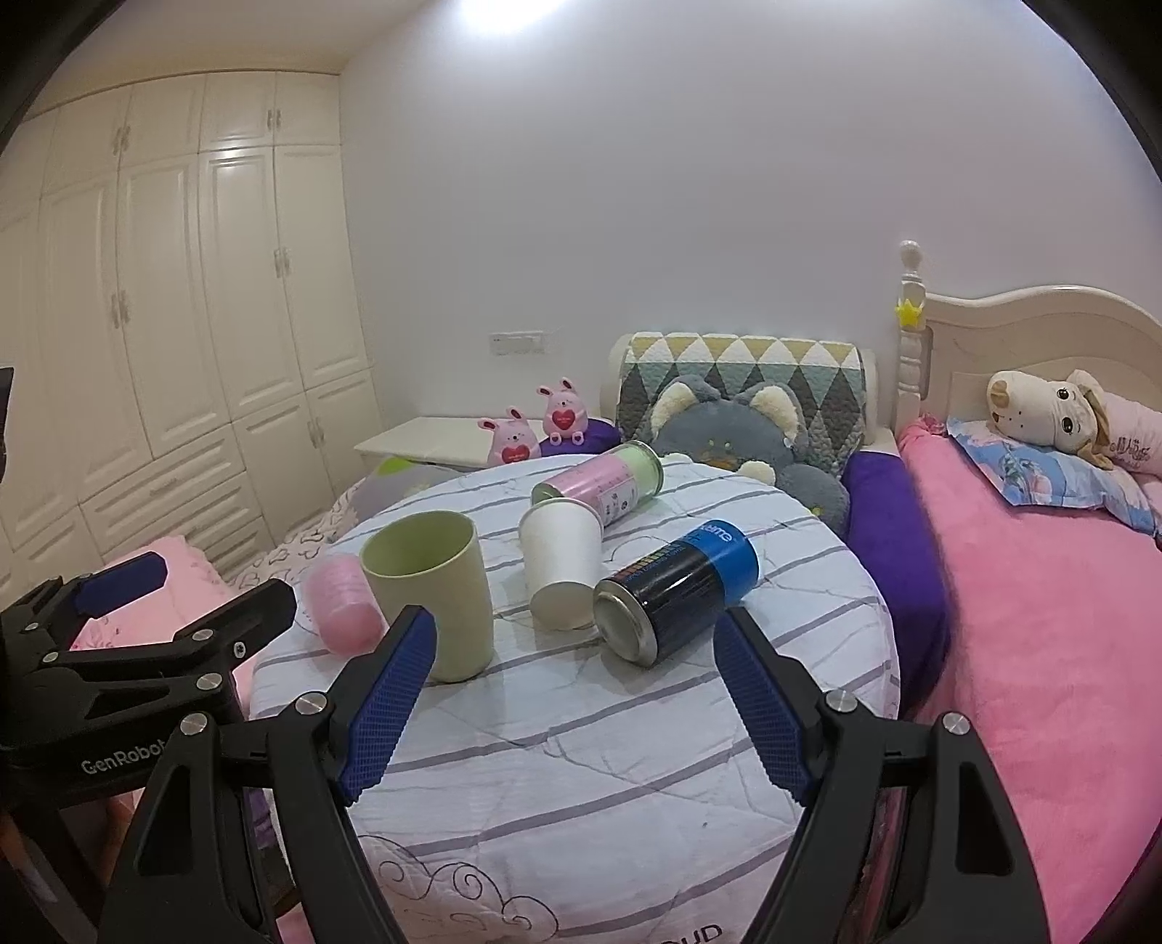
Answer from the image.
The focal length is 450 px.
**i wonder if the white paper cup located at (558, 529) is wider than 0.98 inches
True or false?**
true

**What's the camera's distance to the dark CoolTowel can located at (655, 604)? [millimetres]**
256 millimetres

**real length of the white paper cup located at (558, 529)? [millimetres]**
103 millimetres

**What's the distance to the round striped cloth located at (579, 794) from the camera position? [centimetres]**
19.6 centimetres

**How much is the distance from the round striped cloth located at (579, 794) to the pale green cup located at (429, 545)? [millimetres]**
187 millimetres

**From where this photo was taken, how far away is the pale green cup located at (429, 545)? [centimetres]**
29.6 centimetres

